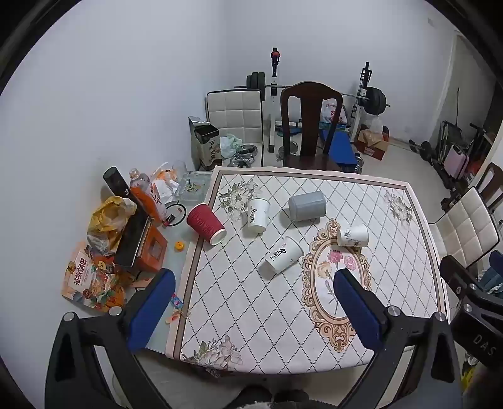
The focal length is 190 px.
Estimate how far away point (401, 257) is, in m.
0.509
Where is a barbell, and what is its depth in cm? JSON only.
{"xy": [374, 104], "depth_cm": 151.9}
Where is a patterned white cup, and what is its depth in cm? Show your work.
Pixel: (289, 252)
Endpoints: (271, 268), (297, 242)
Apparent size = √((297 − 271)² + (268 − 242)²) = 37 px
Real size ≈ 9.4 cm
Distance from the camera = focal length × real size / apparent size = 190 × 9.4 / 37 = 48.3 cm
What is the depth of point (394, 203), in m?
0.649
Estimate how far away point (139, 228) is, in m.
0.482
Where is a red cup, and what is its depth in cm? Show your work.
Pixel: (201, 219)
Endpoints: (192, 209), (222, 239)
Apparent size = √((222 − 192)² + (239 − 209)²) = 42 px
Real size ≈ 12.9 cm
Distance from the camera = focal length × real size / apparent size = 190 × 12.9 / 42 = 58.4 cm
